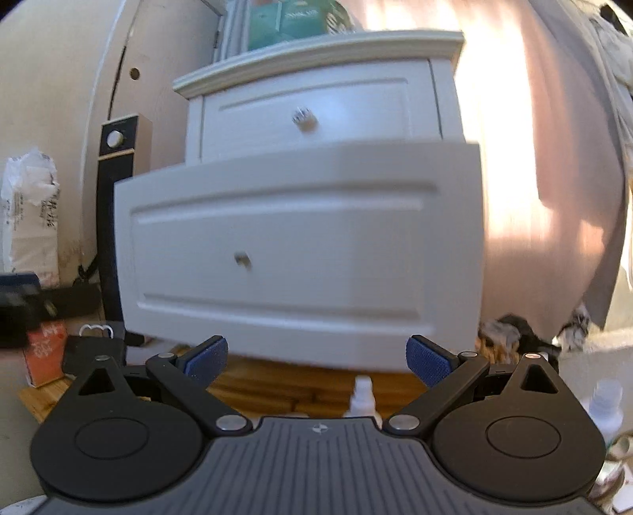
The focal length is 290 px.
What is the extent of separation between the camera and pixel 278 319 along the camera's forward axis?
25.2 cm

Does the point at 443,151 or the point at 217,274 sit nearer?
the point at 443,151

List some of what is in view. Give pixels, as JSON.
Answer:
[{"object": "wooden floor", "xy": [276, 386]}]

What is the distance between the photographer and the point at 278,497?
3.6 cm

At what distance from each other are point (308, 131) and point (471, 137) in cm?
62.1

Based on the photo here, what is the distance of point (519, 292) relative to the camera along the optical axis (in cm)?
76.1

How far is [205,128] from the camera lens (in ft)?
1.494

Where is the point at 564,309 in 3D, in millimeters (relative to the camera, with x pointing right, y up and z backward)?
(809, -130, -707)

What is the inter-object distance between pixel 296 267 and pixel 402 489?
0.681 ft

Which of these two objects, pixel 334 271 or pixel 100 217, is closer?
pixel 334 271

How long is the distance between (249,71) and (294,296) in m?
0.399

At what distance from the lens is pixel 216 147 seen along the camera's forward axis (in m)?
0.454

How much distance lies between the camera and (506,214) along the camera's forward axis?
747mm

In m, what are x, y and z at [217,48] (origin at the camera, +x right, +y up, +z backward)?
(-0.449, 0.981, -0.968)

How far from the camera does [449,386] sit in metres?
0.069

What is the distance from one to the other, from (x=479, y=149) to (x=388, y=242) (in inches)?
4.11

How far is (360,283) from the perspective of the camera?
0.743 feet

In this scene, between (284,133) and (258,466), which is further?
(284,133)
